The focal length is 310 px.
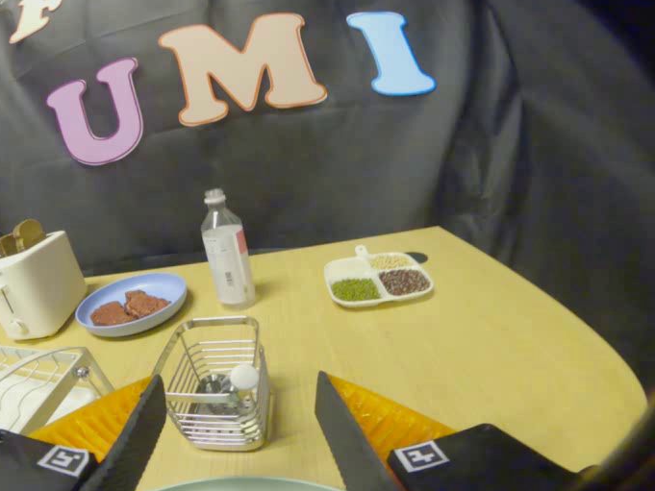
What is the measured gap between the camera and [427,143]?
0.743 meters

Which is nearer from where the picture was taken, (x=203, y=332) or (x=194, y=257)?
(x=203, y=332)

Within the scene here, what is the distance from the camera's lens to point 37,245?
15.28 inches

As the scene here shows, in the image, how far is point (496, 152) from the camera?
0.780 meters

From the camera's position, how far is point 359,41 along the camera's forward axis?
67.4 centimetres

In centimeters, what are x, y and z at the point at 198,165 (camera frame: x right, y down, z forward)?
(-30.4, -22.9, 70.1)

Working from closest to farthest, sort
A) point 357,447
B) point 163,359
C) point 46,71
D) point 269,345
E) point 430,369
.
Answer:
point 357,447 < point 163,359 < point 430,369 < point 269,345 < point 46,71

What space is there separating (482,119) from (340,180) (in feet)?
1.595

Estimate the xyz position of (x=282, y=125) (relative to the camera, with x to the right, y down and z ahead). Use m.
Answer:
(-0.093, -0.331, 0.702)

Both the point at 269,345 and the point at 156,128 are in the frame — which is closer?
the point at 269,345

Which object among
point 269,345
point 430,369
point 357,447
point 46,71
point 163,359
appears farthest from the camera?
point 46,71

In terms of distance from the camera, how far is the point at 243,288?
1.506ft

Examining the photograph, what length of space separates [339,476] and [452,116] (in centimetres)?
86.5

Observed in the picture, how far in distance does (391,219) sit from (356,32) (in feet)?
1.955

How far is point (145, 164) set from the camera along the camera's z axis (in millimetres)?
676

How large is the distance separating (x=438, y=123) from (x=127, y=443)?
87.3 cm

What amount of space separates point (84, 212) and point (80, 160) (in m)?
0.174

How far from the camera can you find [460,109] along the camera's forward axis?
28.68 inches

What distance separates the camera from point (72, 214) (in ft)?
2.212

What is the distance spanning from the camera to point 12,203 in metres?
0.612

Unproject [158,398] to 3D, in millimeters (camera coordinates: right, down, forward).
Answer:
(-71, 79, 110)

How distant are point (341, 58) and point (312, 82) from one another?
0.122m

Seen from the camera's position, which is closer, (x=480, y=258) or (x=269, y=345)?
(x=269, y=345)
